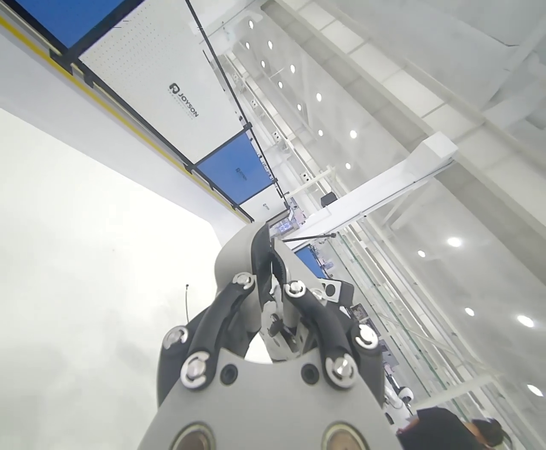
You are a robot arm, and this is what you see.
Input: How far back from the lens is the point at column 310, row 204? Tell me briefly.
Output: The point at column 310, row 204 has a depth from the camera of 209.2 inches.
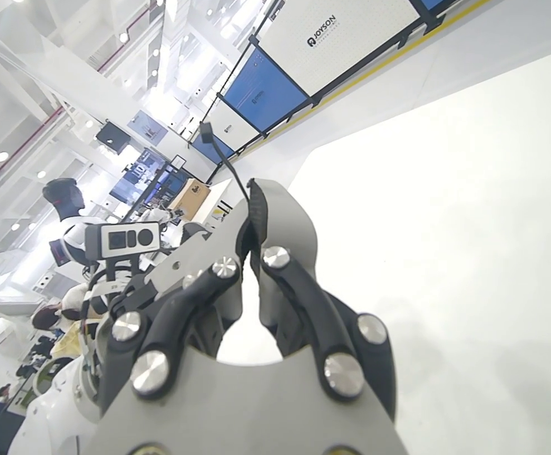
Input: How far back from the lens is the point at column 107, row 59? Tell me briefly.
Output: The point at column 107, row 59 has a depth from the camera of 186.7 inches.
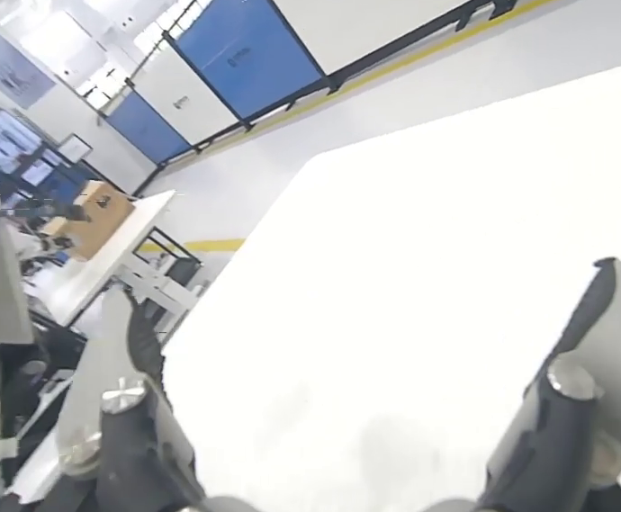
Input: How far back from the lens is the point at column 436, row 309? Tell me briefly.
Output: The point at column 436, row 309 has a depth from the camera of 12.6 inches.
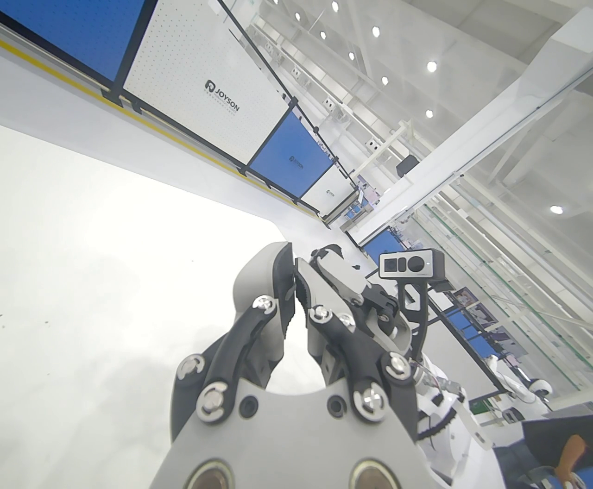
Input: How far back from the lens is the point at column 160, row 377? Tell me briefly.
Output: The point at column 160, row 377 has a depth from the camera of 9.4 inches.
